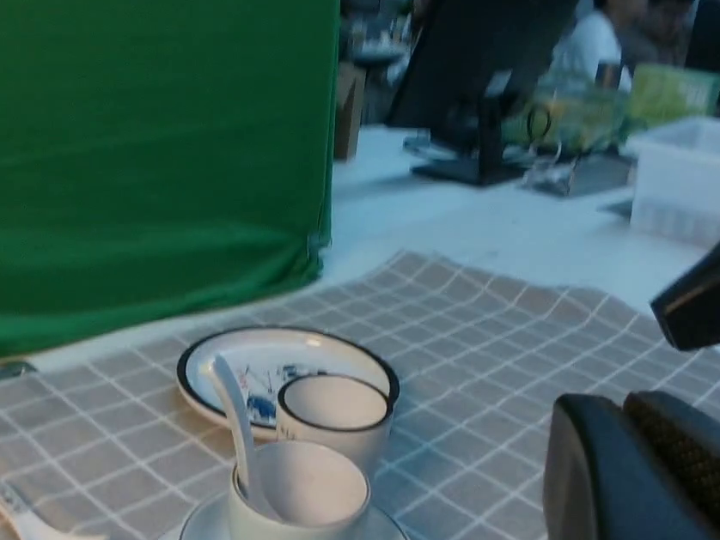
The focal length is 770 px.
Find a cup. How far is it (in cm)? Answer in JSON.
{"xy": [314, 483], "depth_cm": 43.0}
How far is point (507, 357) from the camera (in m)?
0.804
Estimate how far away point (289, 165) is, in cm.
89.7
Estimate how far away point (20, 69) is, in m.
0.635
